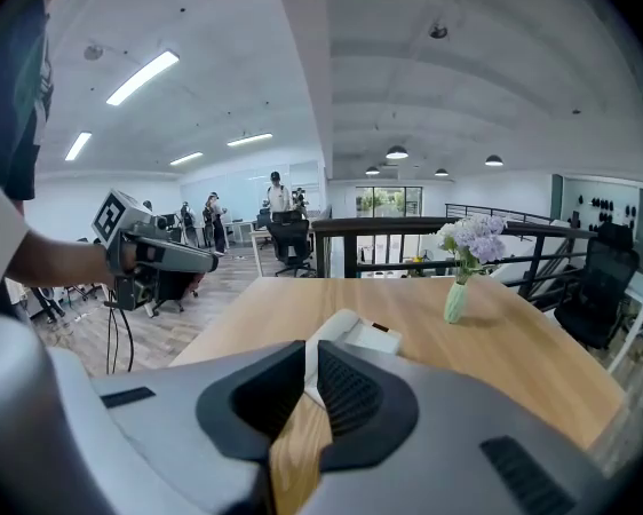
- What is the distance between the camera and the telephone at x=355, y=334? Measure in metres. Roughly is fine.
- The telephone at x=355, y=334 sits about 0.37 metres away.
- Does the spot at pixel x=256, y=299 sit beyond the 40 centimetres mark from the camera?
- Yes
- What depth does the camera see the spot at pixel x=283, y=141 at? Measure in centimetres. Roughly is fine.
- Close to 408 centimetres.
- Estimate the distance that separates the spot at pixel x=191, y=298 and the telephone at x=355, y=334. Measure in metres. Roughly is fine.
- Somewhere around 2.63 metres.
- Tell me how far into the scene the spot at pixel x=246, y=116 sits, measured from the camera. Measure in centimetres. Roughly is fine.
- 336 centimetres or so.
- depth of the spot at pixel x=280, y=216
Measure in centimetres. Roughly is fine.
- Somewhere near 192 centimetres.
